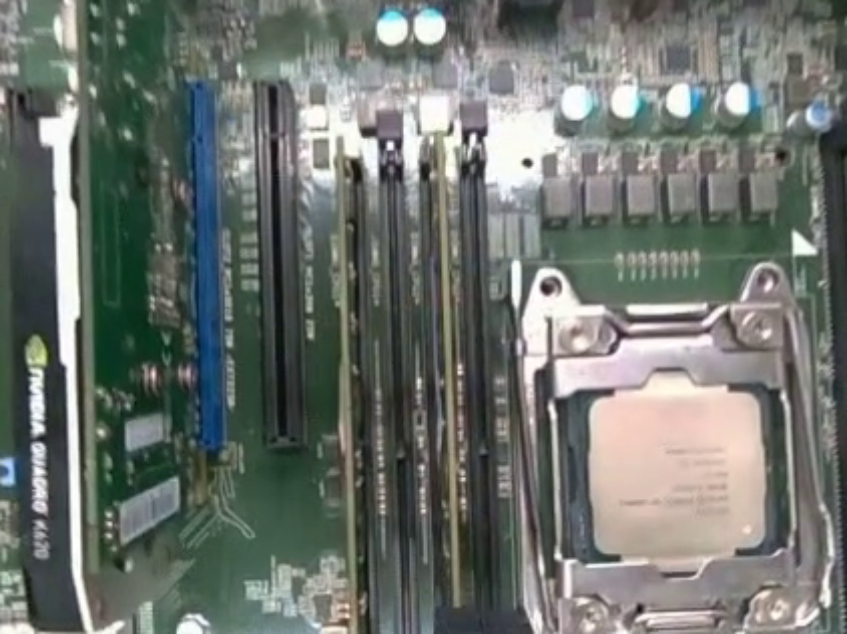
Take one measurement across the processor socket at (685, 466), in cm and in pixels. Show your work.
Actual size ≈ 7.5 cm
Edge pixels: (521, 471), (820, 462)
Apparent size = √((820 - 521)² + (471 - 462)²) = 299 px
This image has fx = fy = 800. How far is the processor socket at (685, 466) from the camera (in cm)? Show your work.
Distance = focal length · actual size / apparent size = 800 · 7.5 / 299 = 20.1 cm
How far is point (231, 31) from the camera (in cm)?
20.4
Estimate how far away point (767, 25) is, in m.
0.206
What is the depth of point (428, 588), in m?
0.198
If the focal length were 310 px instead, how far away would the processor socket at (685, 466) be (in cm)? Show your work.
Distance = focal length · actual size / apparent size = 310 · 7.5 / 299 = 7.8 cm
